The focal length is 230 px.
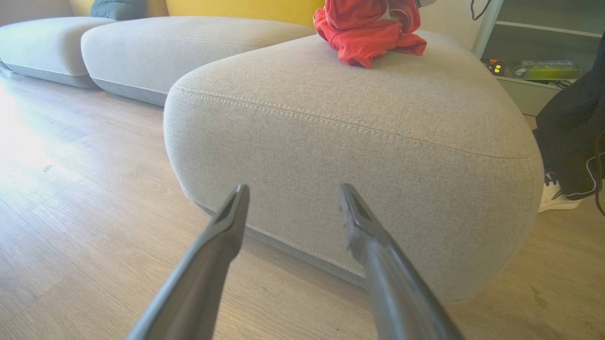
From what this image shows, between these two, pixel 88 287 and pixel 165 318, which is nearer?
pixel 165 318

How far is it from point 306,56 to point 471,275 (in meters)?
0.394

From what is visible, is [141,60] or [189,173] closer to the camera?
[189,173]

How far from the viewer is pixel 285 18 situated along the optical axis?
3.579 feet

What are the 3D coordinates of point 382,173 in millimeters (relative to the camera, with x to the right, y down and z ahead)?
(89, 11, 255)

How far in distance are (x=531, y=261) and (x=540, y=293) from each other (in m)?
0.085

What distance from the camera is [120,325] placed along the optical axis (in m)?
0.377

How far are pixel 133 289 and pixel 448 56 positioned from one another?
749 mm

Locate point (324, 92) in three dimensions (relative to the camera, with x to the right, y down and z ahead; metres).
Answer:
(0.031, -0.090, 0.296)

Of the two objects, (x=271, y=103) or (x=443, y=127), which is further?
(x=271, y=103)

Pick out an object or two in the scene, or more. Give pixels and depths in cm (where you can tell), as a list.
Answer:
- dark trouser leg [572,141]
- shelf [540,45]: 112.4 cm
- white shoe [557,198]: 60.5 cm

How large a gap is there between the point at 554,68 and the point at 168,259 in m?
1.868

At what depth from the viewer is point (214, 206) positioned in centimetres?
43.1

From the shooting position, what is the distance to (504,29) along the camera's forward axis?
1.128 m

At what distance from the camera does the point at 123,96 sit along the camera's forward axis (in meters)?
1.201

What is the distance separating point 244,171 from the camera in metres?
0.344

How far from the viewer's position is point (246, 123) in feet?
1.034

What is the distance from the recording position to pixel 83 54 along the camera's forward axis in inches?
41.85
